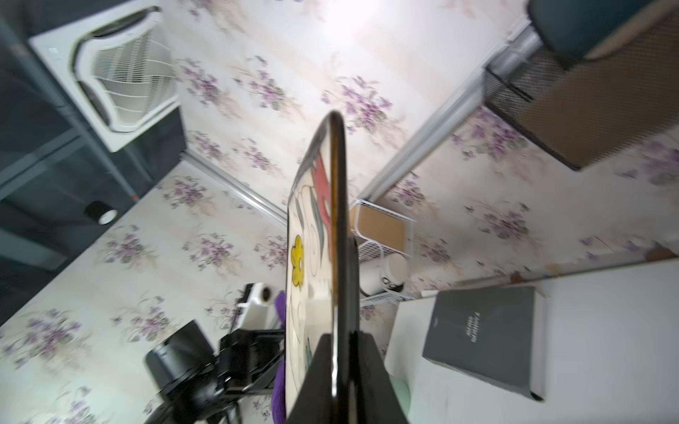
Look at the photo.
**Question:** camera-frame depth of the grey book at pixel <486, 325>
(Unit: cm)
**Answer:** 50.3 centimetres

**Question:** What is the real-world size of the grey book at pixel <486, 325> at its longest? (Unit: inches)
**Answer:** 10.5 inches

